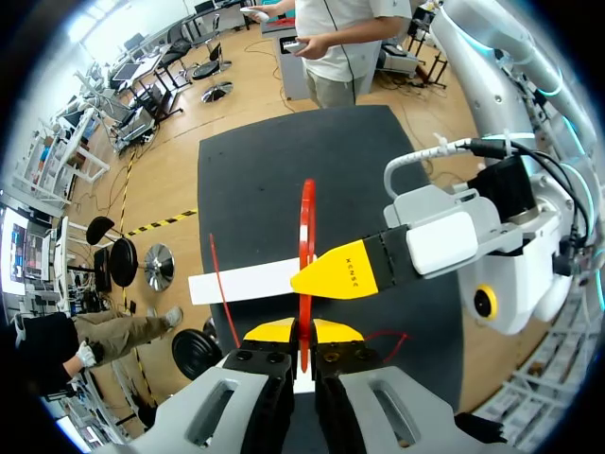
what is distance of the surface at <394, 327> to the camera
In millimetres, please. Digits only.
440

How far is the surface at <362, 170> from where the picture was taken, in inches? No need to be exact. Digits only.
21

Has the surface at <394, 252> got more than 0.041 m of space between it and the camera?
yes

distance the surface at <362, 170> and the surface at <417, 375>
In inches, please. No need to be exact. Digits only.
24

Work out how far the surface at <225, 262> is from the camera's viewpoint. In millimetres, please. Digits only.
485

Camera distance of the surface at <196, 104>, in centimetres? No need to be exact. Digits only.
163

